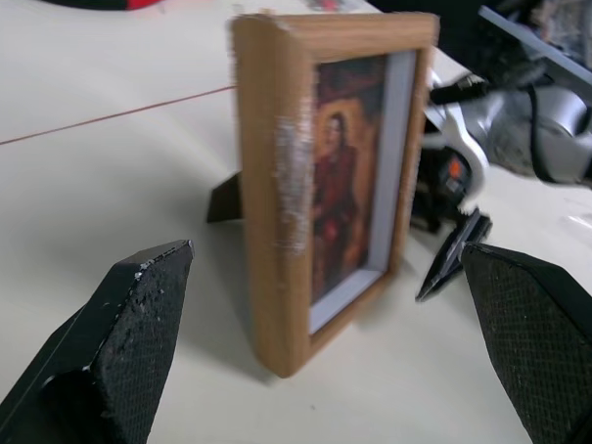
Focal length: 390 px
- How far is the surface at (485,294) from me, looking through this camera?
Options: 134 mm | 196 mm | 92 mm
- 92 mm
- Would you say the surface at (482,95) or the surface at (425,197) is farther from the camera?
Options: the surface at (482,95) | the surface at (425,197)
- the surface at (425,197)
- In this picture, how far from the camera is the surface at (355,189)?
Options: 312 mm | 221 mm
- 221 mm
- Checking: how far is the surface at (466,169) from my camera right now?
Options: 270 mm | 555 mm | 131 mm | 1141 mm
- 270 mm
